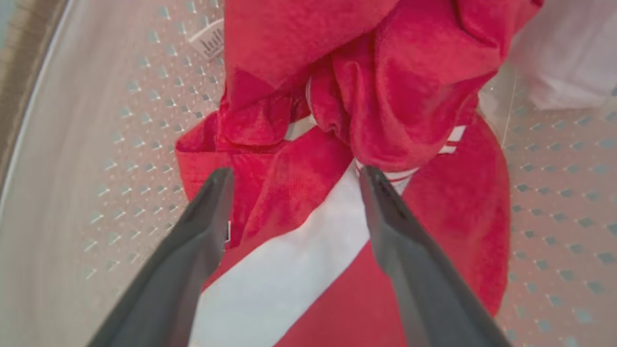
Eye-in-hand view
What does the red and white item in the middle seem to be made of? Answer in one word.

Fabric

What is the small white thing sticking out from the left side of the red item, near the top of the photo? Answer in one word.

Tag

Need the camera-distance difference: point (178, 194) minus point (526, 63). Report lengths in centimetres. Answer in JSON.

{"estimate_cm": 6.4}

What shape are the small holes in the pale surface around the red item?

Small diamonds

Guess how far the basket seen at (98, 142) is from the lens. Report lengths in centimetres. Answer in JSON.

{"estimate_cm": 15.8}

